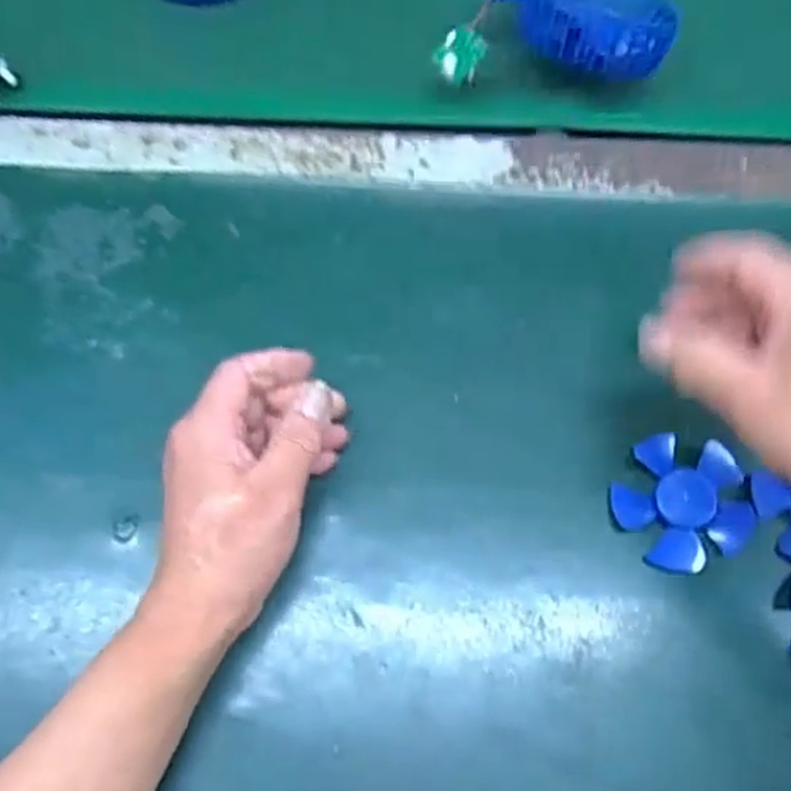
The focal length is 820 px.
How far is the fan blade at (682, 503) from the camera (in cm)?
42.9
